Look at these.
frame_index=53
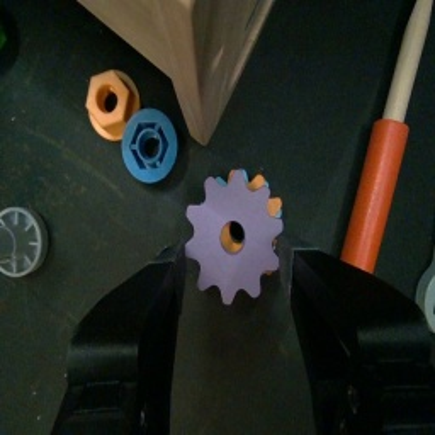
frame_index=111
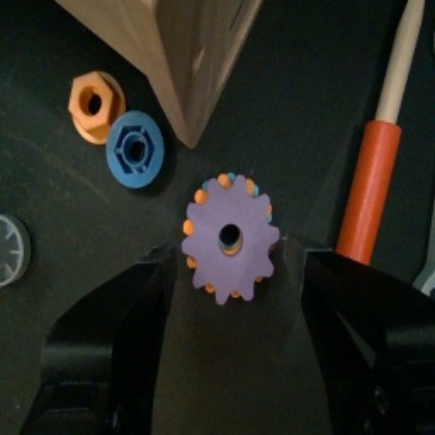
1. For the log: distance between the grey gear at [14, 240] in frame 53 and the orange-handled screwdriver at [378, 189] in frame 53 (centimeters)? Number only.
21.9
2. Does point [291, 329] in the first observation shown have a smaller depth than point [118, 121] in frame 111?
no
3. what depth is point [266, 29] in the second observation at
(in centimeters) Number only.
17.1
